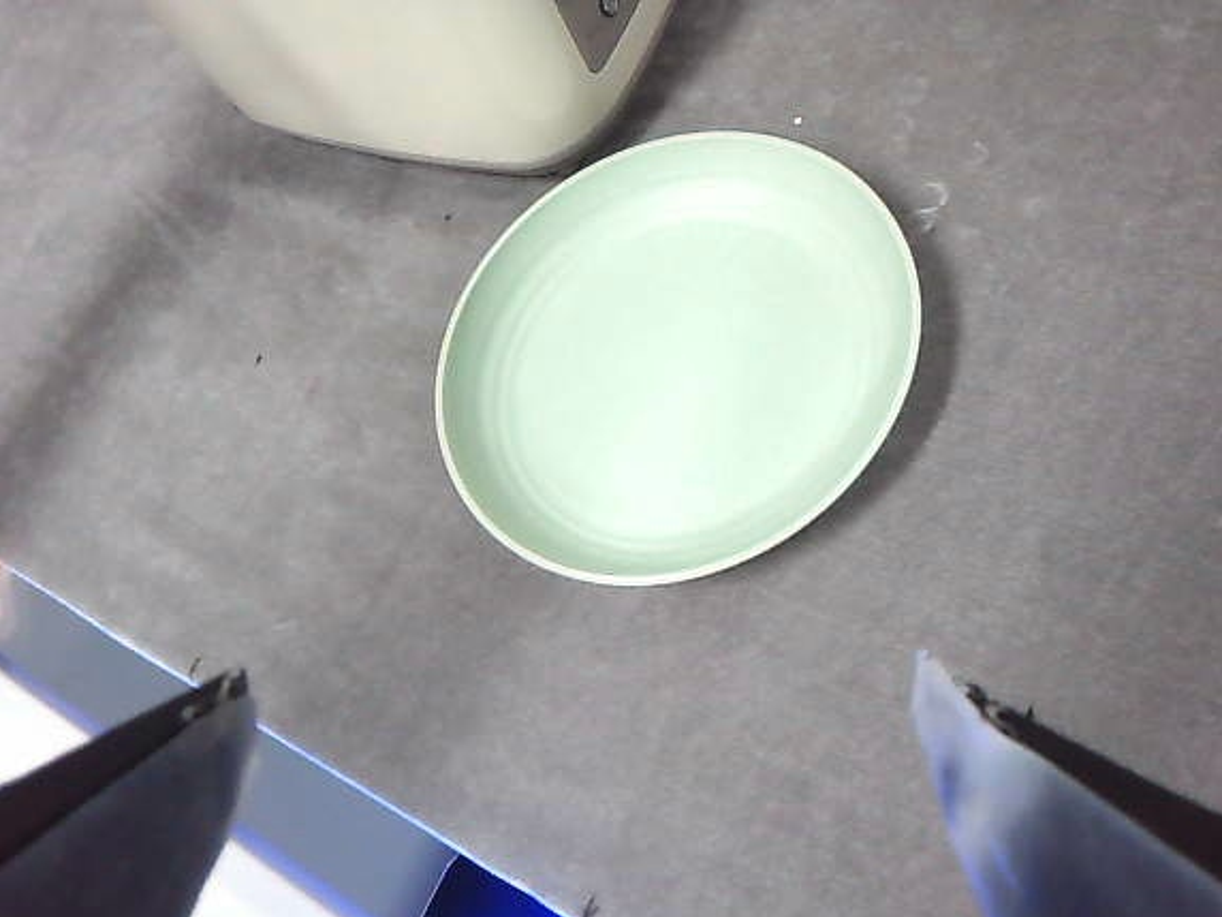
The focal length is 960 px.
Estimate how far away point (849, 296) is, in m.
0.368
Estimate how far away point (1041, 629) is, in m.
0.317
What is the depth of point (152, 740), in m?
0.103
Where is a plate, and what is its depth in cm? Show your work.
Position in the image: (680, 353)
Edge pixels: (462, 503), (892, 216)
Size in the image = sqrt((892 - 462)^2 + (503 - 216)^2) = 517 px
True size ≈ 19.7 cm
Distance from the camera = focal length * true size / size in the image = 960 * 19.7 / 517 = 36.6 cm
